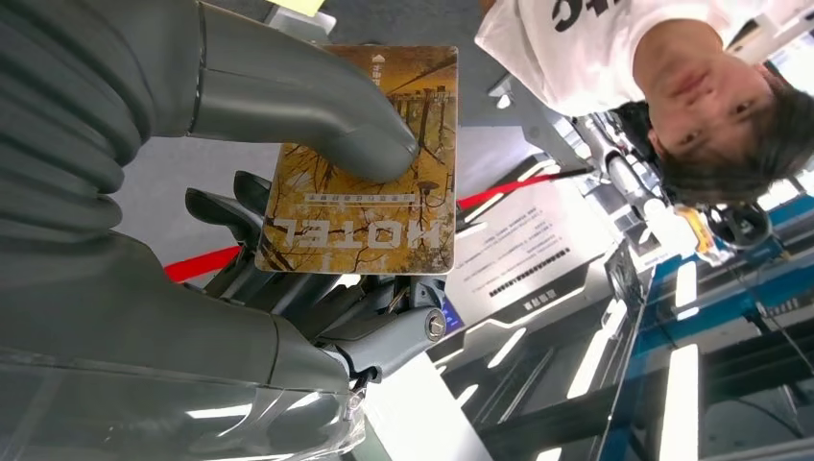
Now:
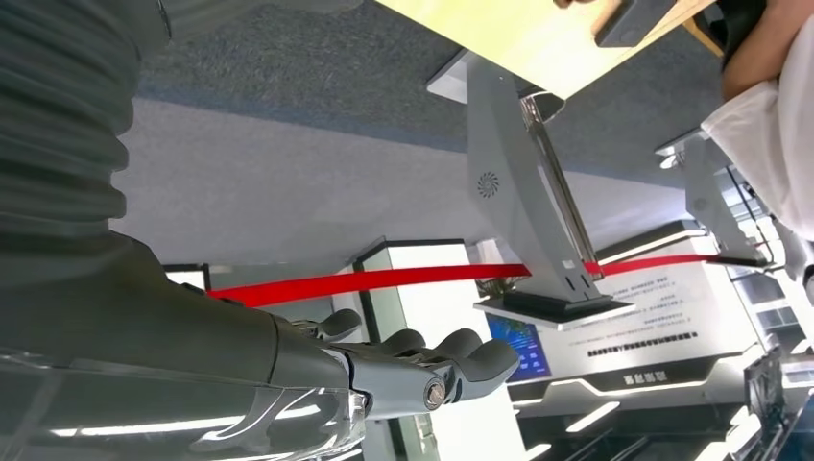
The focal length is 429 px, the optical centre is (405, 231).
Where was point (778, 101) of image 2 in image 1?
[512, 3]
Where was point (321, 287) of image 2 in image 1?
hidden
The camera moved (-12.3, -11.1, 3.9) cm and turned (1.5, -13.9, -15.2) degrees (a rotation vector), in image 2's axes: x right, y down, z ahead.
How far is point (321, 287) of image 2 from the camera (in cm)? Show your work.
Same point in image 1: hidden, so can't triangulate
Estimated depth ≈ 101.4 cm
